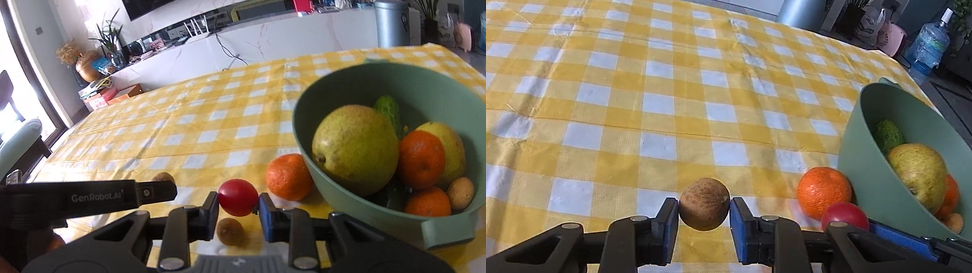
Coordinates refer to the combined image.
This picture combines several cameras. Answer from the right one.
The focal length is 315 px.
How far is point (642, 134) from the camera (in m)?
0.26
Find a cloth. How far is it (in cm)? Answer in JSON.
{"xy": [579, 101], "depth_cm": 26.4}
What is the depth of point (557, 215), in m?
0.19
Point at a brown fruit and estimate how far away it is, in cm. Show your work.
Position in the image: (704, 204)
Edge pixels: (704, 177), (704, 231)
Size in the image = 231 − 177 = 54 px
True size ≈ 2.6 cm
Distance = focal length × true size ÷ size in the image = 315 × 2.6 ÷ 54 = 15.2 cm
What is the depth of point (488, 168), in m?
0.19
